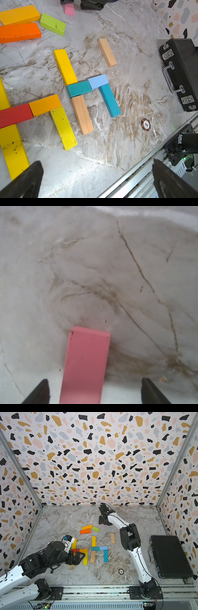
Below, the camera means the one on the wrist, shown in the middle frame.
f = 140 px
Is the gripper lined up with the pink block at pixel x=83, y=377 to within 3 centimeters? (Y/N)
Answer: Y
